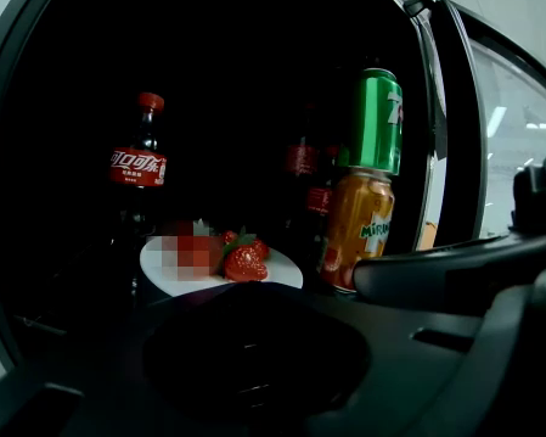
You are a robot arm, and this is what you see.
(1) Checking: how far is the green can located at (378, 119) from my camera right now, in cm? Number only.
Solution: 14.7
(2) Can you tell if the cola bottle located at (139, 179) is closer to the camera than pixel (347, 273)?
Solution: Yep
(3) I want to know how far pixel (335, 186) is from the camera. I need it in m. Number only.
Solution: 0.187
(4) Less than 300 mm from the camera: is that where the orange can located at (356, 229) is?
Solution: Yep
